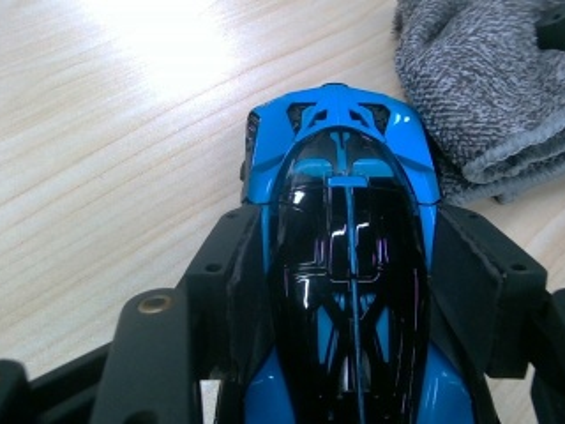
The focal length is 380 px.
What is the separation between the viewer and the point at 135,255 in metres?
0.14

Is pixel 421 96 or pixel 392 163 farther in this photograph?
pixel 421 96

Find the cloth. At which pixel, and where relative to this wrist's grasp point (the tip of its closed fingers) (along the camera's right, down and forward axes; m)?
(521, 98), offset (0.065, -0.047, 0.014)

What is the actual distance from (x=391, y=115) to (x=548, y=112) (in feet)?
0.17

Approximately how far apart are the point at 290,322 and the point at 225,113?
0.12 metres

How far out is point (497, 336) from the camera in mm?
65

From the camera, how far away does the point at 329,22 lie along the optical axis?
7.97 inches

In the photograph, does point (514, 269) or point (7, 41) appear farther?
point (7, 41)

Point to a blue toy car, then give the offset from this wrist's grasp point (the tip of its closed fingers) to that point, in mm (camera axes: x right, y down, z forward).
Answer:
(339, 230), offset (-5, -3, -24)

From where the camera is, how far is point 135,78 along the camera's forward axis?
0.18m

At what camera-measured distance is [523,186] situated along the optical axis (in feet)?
0.46

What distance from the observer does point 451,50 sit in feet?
0.46

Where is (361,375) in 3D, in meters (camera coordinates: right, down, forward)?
(0.016, 0.033, 0.076)

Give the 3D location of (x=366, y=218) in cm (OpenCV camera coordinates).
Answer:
(2.0, 0.1, 8.9)

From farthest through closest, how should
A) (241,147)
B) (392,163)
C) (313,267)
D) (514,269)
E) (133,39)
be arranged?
(133,39) → (241,147) → (392,163) → (313,267) → (514,269)

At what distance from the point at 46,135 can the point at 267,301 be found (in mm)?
137

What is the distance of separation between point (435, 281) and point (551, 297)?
1.18 inches

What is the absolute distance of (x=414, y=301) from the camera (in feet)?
0.27

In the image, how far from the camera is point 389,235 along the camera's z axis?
88 millimetres
